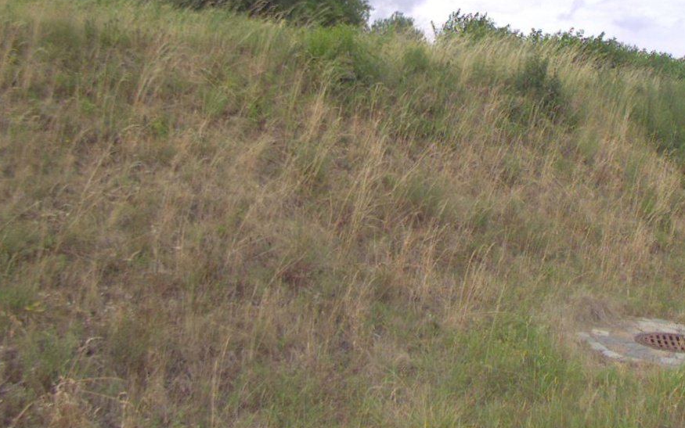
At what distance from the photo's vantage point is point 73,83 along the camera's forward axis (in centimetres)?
814

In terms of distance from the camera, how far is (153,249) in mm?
6628

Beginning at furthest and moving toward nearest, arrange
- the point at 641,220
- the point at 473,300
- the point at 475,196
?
the point at 641,220, the point at 475,196, the point at 473,300

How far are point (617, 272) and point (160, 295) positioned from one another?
564 centimetres

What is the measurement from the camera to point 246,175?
8.13 metres

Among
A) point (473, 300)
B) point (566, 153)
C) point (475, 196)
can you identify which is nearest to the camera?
point (473, 300)

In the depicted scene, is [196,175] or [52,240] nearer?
[52,240]

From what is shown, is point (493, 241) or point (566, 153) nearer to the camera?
point (493, 241)

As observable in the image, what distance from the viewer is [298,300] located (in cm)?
680

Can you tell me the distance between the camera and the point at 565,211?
10.4 m

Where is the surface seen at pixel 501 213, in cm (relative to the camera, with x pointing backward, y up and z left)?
(-952, 0, -199)

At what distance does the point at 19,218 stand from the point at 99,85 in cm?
269

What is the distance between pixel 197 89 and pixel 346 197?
2382mm

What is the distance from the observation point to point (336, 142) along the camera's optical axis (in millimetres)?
9676

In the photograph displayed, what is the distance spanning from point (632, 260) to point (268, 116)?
494 centimetres

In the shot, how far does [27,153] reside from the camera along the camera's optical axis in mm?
6988

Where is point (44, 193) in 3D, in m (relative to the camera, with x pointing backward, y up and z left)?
(-6.73, 0.17, 2.42)

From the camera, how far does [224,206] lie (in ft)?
24.7

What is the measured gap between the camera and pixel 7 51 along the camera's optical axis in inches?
329

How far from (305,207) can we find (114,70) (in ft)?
8.22

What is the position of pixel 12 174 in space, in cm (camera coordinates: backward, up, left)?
(-676, 32, 269)

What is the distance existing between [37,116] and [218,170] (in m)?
1.70

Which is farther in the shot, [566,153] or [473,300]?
[566,153]
